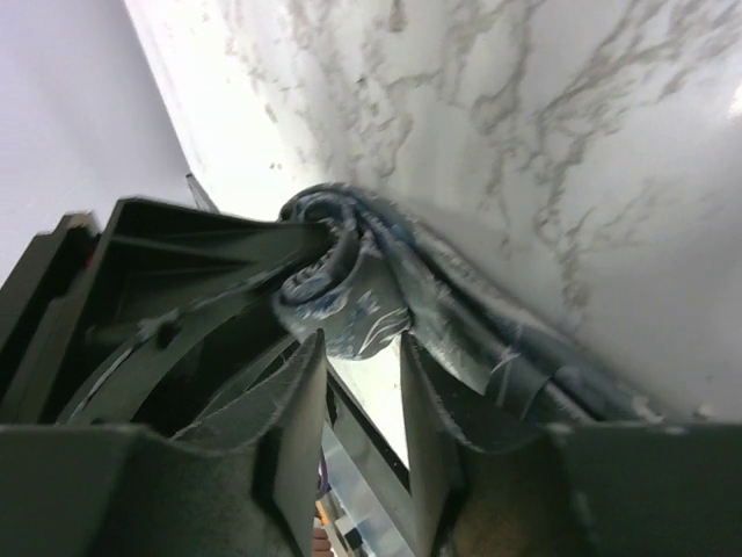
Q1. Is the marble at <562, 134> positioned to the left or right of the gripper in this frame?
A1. right

